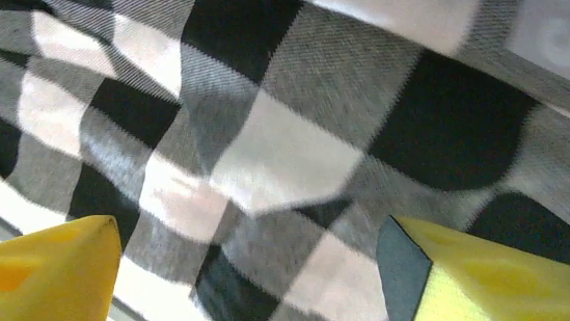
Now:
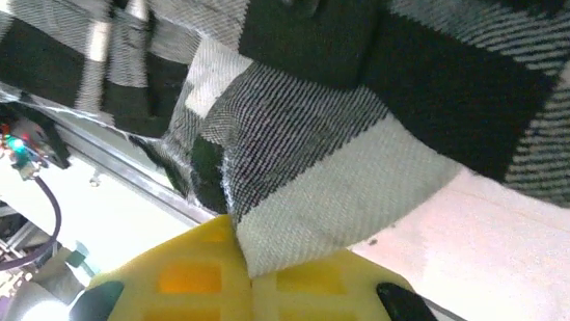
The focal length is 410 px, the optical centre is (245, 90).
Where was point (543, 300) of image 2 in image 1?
out of view
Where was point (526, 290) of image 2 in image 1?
out of view
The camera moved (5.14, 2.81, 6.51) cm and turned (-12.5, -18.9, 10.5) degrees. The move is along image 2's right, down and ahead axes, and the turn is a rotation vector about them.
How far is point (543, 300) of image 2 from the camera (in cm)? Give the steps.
Same point in image 1: out of view, so can't triangulate
Depth by eye ≈ 14.5 cm
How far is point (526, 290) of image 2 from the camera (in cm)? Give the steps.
Same point in image 1: out of view, so can't triangulate
Depth by eye ≈ 14.6 cm
